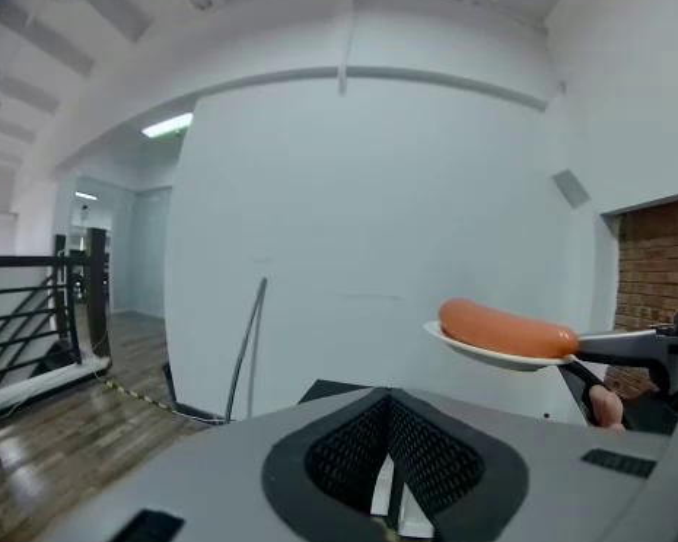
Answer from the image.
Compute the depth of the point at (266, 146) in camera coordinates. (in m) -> 1.093 m
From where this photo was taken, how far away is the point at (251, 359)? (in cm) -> 111.7 cm
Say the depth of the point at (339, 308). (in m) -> 1.022 m
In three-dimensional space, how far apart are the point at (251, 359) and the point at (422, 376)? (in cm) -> 88.2 cm
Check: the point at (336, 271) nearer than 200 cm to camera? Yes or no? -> Yes
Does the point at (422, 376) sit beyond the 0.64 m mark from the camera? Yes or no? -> Yes
